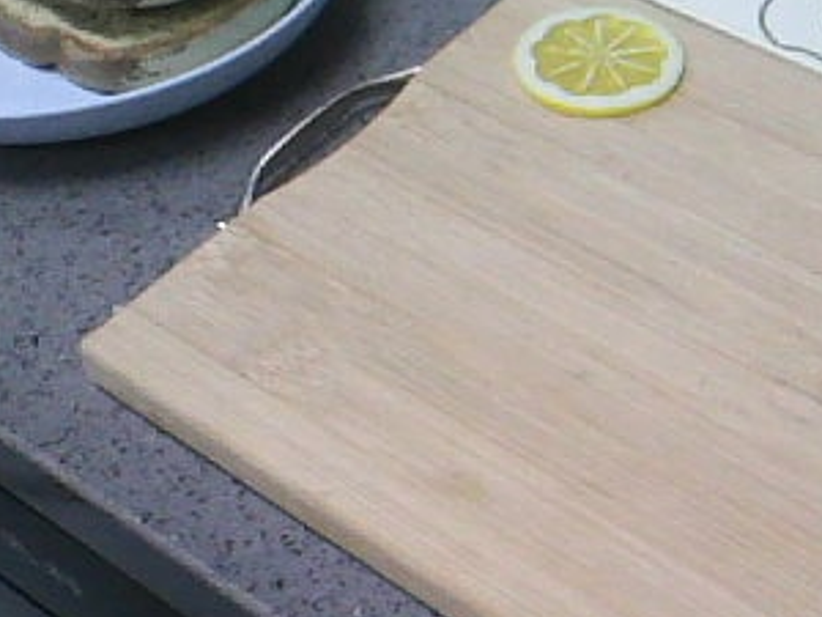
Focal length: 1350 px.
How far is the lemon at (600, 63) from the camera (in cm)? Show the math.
Real size ≈ 5.8 cm
Endpoints: (513, 63), (683, 63)
Size in pixels = 683 − 513 = 170 px
Depth = focal length × real size / size in pixels = 1350 × 5.8 / 170 = 46.1 cm
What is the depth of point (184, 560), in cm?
36.6
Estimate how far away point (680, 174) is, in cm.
43.2
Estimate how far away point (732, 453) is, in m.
0.365
